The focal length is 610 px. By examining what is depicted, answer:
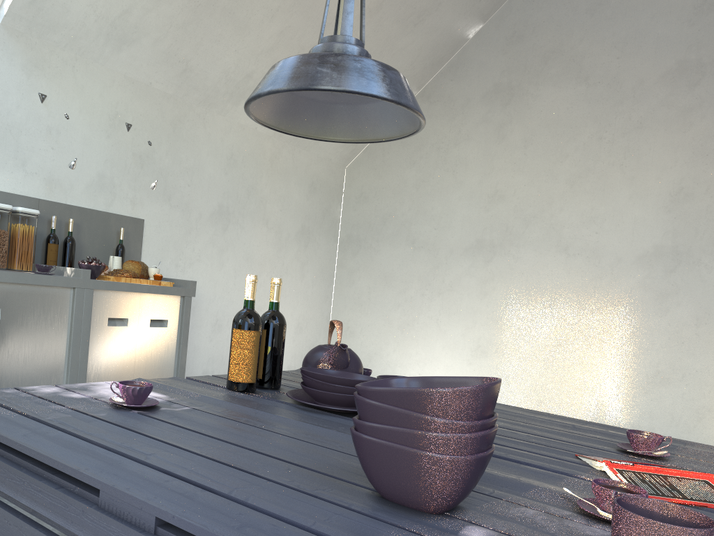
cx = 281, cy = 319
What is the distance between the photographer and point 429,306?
5419mm

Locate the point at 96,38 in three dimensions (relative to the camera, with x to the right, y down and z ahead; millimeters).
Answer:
(-1077, -1662, 3605)

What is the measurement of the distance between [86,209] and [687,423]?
4.27 m

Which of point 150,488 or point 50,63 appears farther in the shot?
point 50,63

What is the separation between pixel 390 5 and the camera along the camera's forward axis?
4478 mm

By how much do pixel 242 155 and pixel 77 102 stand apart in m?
1.48

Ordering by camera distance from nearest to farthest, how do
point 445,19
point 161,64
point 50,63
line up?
point 50,63, point 161,64, point 445,19

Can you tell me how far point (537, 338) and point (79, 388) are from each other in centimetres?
414

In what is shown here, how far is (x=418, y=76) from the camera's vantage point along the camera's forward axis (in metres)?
5.33

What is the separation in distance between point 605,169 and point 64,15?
12.7 feet

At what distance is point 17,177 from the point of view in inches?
135

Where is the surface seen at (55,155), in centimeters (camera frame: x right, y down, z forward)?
(-132, -97, 359)

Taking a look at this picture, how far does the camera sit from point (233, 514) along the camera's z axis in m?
0.84

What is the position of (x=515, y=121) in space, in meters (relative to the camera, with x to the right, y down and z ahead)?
(1.93, -1.62, 4.99)

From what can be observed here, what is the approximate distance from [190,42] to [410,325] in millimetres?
2990

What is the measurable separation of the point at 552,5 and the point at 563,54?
0.41m

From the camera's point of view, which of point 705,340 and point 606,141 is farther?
point 606,141

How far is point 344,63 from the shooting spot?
4.18ft

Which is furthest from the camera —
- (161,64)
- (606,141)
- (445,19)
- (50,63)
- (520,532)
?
(445,19)

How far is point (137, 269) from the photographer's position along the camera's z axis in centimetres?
368

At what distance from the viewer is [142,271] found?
3699 millimetres

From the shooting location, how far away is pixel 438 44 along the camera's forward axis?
510 cm
